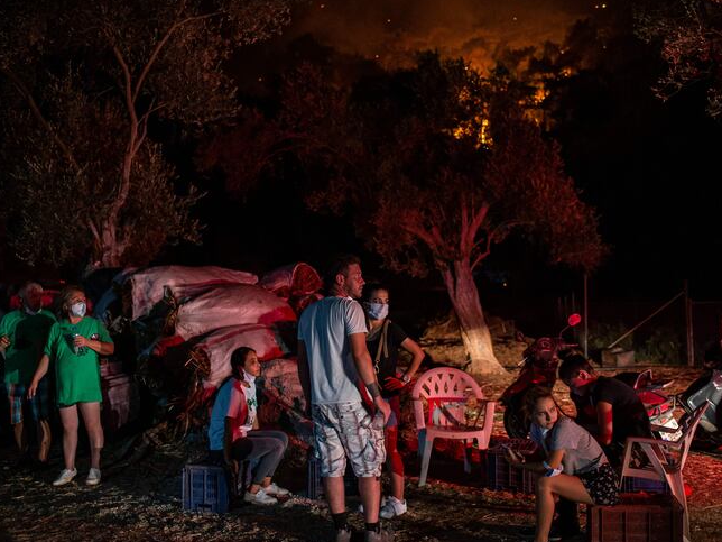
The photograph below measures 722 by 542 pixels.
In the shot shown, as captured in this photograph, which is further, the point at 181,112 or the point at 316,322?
the point at 181,112

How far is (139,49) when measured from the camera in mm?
14340

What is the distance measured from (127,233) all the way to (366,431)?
9.31 m

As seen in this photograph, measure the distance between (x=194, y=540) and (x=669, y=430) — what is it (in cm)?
357

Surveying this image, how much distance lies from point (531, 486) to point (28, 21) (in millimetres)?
9959

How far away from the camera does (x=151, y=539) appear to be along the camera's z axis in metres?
6.32

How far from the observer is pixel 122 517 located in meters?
6.93

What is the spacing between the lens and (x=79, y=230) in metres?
13.7

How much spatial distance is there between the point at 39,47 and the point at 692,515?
1132 cm

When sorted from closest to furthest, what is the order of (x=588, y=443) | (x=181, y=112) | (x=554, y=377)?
1. (x=588, y=443)
2. (x=554, y=377)
3. (x=181, y=112)

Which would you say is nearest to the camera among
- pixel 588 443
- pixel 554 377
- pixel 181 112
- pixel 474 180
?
pixel 588 443

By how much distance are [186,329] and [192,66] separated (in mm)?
6013

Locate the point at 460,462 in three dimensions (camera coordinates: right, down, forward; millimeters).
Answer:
(978, 1889, 8725)

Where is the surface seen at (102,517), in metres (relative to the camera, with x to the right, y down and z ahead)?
(-2.03, 1.94, 6.92)

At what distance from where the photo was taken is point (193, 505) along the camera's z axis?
706 centimetres

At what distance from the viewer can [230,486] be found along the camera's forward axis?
699 centimetres

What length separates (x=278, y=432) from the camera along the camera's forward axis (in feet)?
24.7

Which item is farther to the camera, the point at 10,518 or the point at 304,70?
the point at 304,70

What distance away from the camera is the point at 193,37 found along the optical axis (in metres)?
14.1

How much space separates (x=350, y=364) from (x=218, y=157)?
13.7m

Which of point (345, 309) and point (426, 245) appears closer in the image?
point (345, 309)

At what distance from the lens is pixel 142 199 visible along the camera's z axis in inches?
552

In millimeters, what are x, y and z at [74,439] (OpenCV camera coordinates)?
(-2656, 1559, 8150)
